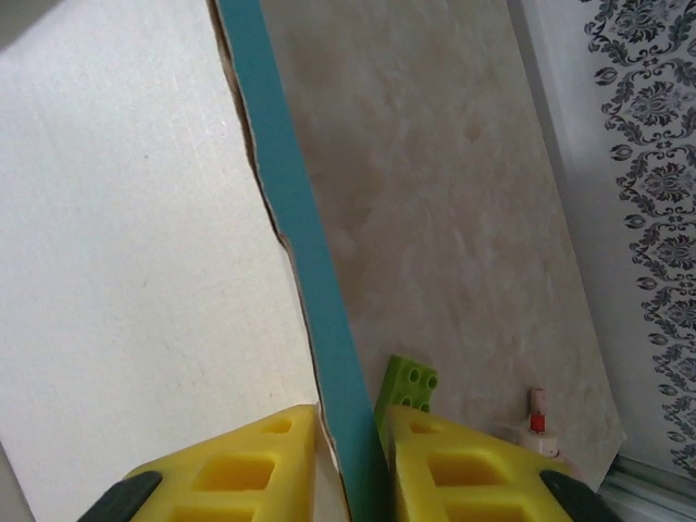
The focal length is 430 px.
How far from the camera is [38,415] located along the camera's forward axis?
0.453 feet

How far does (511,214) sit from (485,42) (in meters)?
0.121

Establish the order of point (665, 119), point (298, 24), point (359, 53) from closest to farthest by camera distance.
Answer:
1. point (298, 24)
2. point (359, 53)
3. point (665, 119)

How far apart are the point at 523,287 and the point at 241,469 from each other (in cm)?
29.8

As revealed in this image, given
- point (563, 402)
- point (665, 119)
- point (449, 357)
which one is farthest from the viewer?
point (563, 402)

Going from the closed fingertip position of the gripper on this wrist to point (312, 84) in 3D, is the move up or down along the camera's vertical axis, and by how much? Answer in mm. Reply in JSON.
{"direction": "up", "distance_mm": 125}

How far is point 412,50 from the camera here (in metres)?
0.252

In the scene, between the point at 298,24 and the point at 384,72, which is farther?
the point at 384,72

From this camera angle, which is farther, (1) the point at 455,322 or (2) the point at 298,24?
(1) the point at 455,322

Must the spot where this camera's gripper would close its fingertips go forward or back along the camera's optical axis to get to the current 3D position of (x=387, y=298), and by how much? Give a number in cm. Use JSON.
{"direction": "forward", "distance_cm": 15.1}

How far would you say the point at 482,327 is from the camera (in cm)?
29.7

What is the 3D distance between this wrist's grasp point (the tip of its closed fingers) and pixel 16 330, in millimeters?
113

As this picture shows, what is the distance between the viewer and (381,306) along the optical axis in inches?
9.52

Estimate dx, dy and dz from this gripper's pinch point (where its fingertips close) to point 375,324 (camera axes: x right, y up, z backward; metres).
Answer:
(0.015, 0.002, -0.146)

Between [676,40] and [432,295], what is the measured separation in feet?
0.757

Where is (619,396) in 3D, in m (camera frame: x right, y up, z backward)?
(0.283, -0.136, -0.442)

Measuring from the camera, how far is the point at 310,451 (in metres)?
0.076

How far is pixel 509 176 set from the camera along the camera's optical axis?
31.2 centimetres

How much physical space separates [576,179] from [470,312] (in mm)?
169

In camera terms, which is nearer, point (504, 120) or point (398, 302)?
point (398, 302)

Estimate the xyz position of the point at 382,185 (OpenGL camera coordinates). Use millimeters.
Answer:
(19, 45, -240)

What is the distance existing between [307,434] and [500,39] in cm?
31.9

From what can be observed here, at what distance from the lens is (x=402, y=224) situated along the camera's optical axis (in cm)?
25.0

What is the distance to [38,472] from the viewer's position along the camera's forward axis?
0.465 ft

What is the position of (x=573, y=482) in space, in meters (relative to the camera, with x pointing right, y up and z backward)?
(0.033, -0.032, -0.062)

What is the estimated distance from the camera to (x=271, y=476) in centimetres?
6.4

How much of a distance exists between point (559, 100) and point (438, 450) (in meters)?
0.349
